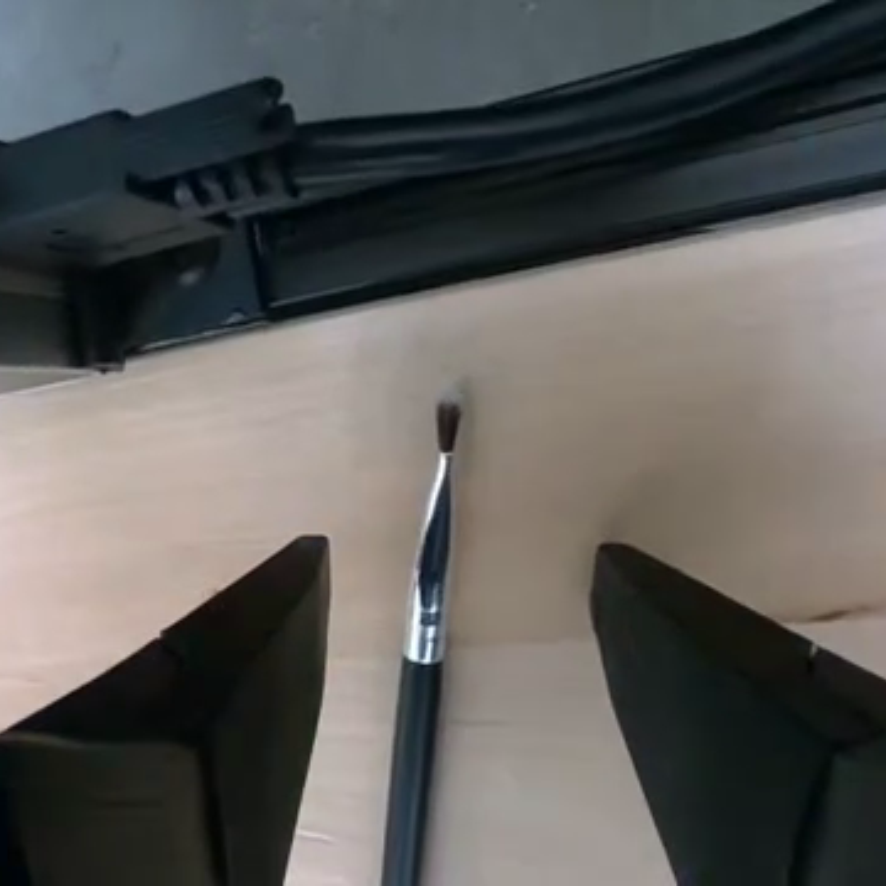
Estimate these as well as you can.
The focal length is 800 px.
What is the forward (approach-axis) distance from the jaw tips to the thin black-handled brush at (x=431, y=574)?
0.6 centimeters along the approach axis.
